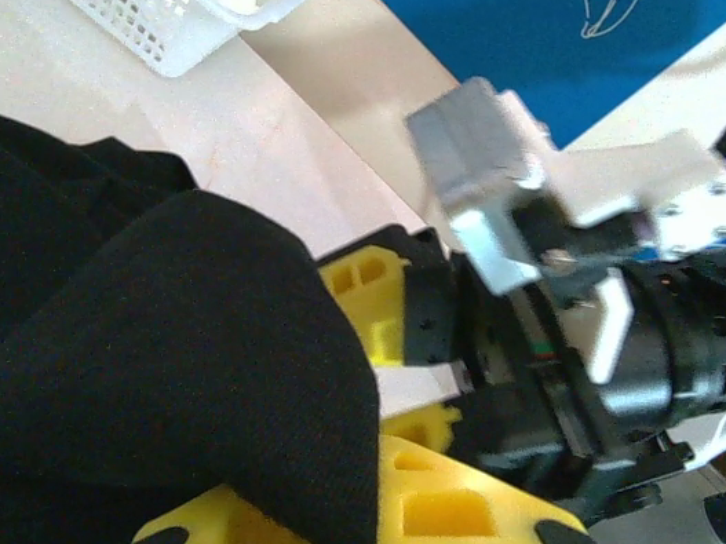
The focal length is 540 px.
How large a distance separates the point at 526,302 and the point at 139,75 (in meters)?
0.413

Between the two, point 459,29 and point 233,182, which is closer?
point 233,182

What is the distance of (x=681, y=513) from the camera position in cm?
67.3

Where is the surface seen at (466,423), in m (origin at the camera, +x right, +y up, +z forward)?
(0.028, -0.041, 0.147)

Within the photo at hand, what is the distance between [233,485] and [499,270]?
0.077m

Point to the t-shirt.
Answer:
(188, 349)

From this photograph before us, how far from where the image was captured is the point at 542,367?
15.4 centimetres

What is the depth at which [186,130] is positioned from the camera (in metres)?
0.455

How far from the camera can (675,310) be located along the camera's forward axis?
0.173 m

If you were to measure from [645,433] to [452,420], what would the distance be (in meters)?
0.076

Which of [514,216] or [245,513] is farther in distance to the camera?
[514,216]

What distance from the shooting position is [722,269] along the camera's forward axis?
0.176 meters

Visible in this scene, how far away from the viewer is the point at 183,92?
18.95 inches

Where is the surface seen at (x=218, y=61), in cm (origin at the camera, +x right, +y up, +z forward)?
(-14.8, 21.5, 54.4)

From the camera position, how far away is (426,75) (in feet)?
2.029

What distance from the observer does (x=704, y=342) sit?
0.170 m

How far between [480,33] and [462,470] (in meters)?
0.589

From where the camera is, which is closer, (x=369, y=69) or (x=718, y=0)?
(x=718, y=0)
